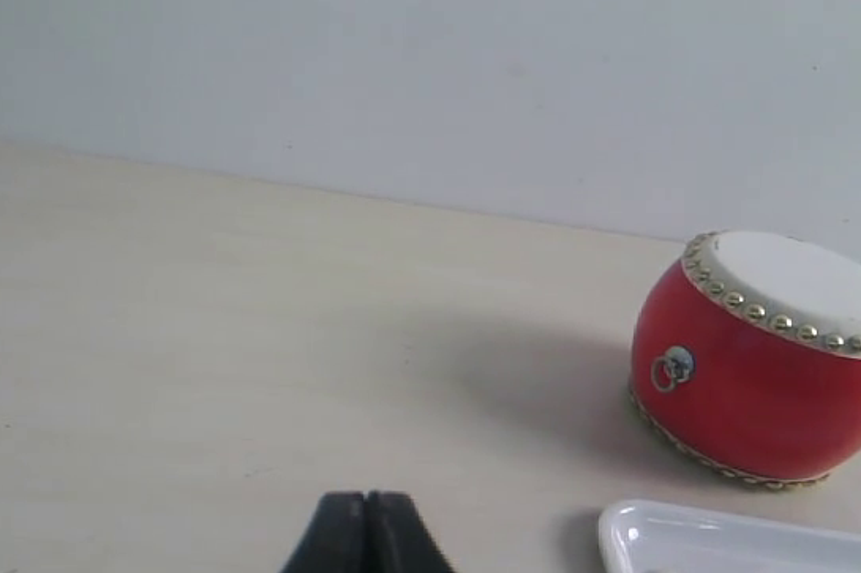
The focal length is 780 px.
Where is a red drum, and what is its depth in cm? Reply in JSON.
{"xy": [752, 354], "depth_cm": 40.3}
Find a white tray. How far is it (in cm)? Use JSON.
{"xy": [815, 570], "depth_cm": 39.4}
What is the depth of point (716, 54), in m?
0.66
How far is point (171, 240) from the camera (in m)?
0.58
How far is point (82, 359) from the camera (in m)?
0.44
